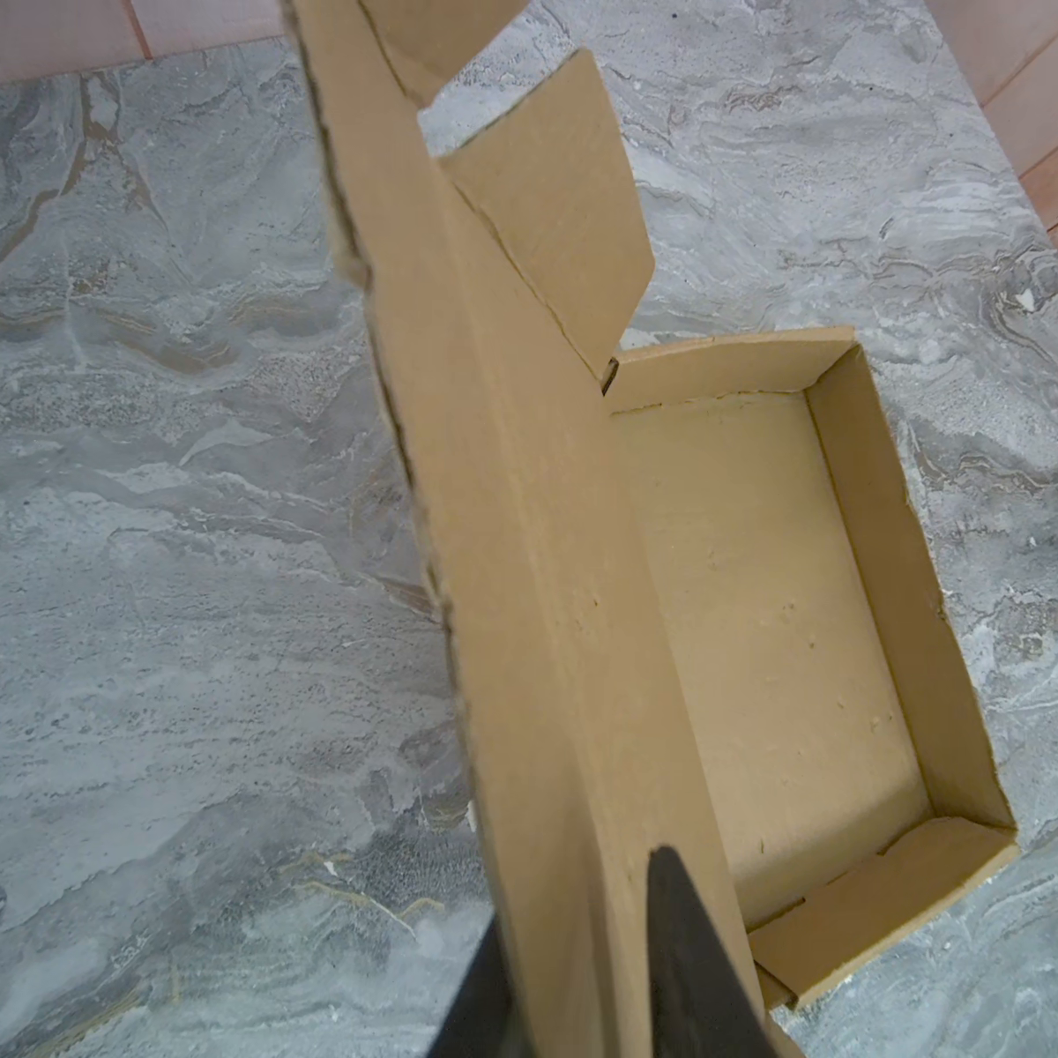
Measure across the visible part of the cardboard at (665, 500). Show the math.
Real size ~ 33.4 cm
Endpoints: (562, 67), (786, 1001)
Apparent size = sqrt((786 - 562)**2 + (1001 - 67)**2) = 960 px
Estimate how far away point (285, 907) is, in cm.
24.6
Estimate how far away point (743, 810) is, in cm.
31.6
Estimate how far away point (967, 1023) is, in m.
0.347
